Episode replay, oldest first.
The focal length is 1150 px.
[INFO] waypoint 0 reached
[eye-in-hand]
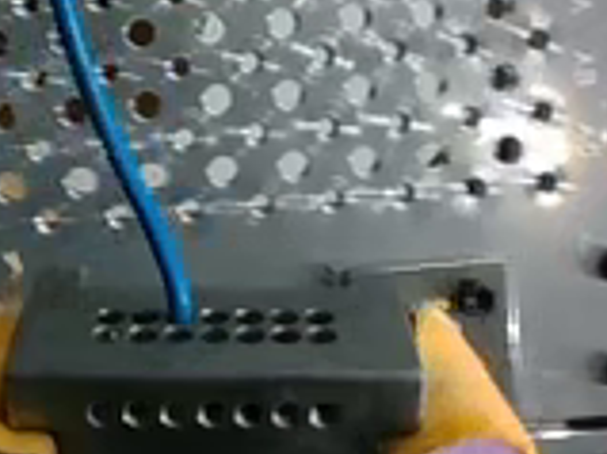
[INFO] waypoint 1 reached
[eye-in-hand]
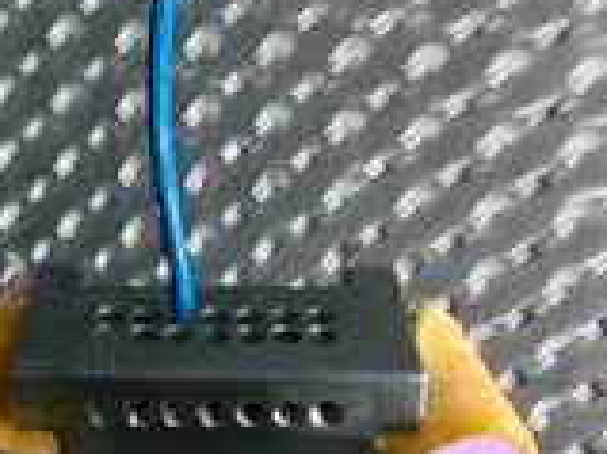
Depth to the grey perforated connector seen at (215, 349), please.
11.4cm
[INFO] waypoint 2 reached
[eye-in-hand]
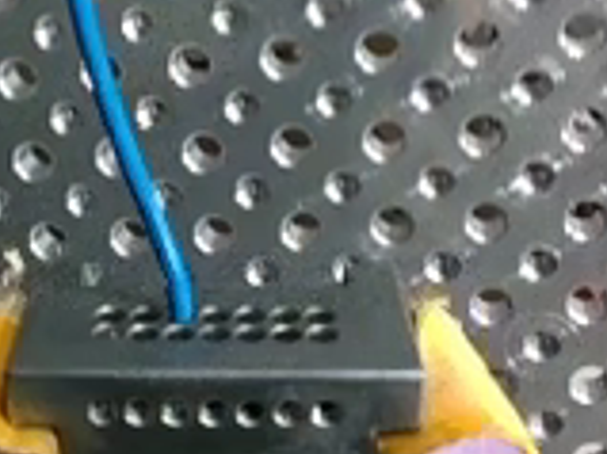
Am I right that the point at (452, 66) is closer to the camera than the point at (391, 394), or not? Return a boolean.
false
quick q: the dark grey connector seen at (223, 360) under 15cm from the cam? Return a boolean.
true
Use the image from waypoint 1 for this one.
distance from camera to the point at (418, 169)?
31.3cm
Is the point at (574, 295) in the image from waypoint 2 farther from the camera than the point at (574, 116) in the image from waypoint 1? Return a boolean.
false
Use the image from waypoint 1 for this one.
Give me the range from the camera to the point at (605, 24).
28.9cm
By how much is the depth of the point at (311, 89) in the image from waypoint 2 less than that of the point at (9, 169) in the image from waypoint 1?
9.2cm
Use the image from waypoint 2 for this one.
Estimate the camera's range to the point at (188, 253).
26.4cm
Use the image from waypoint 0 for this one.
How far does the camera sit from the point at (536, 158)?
33.0cm
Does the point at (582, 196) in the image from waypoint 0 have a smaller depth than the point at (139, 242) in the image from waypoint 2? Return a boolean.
false
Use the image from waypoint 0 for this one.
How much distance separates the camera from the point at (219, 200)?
32.0cm
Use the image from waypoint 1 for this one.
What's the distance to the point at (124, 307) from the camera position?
12.0cm
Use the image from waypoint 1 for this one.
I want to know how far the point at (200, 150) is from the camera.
32.2cm
